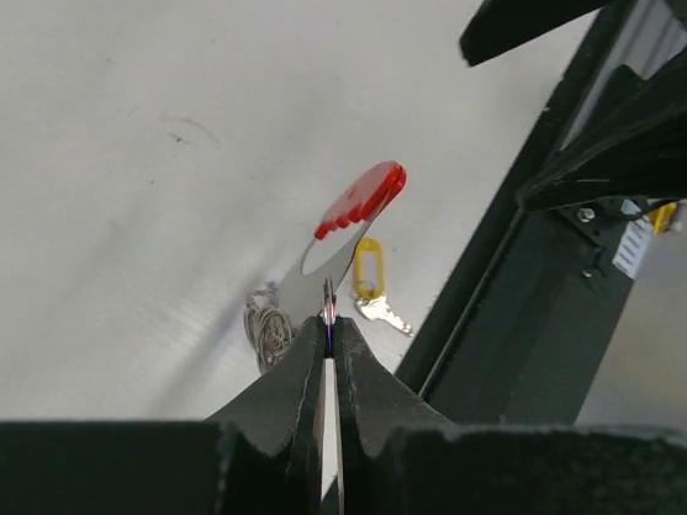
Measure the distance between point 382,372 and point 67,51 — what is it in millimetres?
378

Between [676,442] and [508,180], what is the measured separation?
470mm

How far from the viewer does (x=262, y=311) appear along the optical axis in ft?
1.244

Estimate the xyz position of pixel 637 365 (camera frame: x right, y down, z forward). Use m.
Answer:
(0.271, 0.100, 0.490)

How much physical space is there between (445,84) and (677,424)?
14.98 inches

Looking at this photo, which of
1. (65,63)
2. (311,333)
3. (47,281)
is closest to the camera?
(311,333)

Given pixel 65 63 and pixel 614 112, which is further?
pixel 65 63

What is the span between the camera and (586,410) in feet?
1.518

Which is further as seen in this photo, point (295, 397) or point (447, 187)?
point (447, 187)

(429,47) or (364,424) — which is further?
(429,47)

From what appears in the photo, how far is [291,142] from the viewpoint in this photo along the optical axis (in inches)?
16.39

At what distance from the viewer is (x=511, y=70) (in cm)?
50.4

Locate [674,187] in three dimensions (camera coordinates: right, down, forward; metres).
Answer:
(0.111, -0.023, 0.180)

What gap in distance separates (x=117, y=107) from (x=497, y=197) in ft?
1.033

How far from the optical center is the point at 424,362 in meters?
0.421

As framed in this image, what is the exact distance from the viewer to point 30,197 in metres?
0.348

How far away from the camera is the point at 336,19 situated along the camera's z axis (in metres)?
0.451

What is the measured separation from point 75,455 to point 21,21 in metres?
0.431

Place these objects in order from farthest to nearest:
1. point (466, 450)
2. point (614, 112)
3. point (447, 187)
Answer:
point (447, 187) > point (614, 112) > point (466, 450)

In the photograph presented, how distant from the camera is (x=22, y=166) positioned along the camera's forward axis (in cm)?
35.0

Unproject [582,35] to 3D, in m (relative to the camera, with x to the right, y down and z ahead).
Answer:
(0.243, -0.226, 0.544)

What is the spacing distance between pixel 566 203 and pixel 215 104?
0.953 ft

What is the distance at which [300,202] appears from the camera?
40.9 cm
